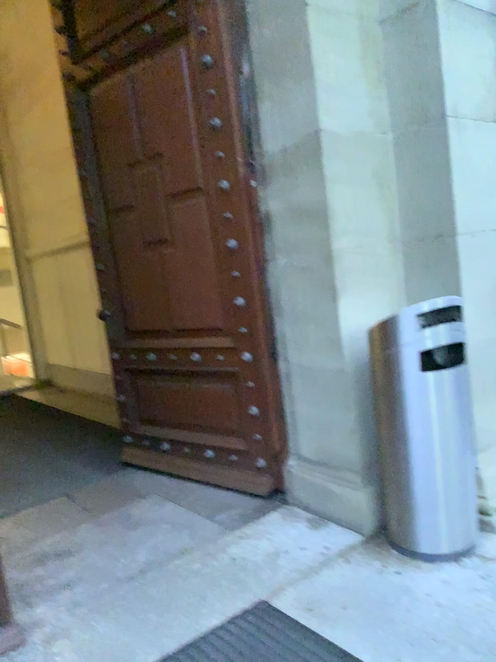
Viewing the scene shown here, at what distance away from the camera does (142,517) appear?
2.94 meters

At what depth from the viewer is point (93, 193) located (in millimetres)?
3660

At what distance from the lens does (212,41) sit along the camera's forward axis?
110 inches

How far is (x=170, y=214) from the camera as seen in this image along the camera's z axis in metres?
3.21

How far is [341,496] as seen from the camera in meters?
2.53

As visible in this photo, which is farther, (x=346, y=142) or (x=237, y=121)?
(x=237, y=121)

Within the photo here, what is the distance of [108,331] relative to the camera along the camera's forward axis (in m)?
3.83

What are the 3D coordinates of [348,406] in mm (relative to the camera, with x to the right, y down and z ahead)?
(461, 372, 2488)

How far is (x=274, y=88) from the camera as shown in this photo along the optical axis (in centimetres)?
253

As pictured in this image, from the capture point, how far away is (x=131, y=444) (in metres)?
3.77

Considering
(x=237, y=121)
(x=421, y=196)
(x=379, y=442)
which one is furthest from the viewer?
(x=237, y=121)

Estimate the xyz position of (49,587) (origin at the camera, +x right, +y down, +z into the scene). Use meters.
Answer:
(-0.84, 1.11, 2.33)

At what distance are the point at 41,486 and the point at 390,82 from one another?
3157mm

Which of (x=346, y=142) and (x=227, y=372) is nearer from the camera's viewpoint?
(x=346, y=142)

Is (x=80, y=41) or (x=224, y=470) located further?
(x=80, y=41)

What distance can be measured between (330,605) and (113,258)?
2.51 meters

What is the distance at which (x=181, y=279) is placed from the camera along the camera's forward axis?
10.6 feet

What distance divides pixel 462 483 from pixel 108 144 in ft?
9.16

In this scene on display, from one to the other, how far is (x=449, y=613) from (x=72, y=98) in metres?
3.64

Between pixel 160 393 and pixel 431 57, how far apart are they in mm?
2405

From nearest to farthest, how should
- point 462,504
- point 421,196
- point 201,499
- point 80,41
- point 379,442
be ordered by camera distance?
point 462,504
point 379,442
point 421,196
point 201,499
point 80,41

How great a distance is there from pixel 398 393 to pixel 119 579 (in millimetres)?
1402

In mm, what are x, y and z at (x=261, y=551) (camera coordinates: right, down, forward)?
(61, 987, 2393)
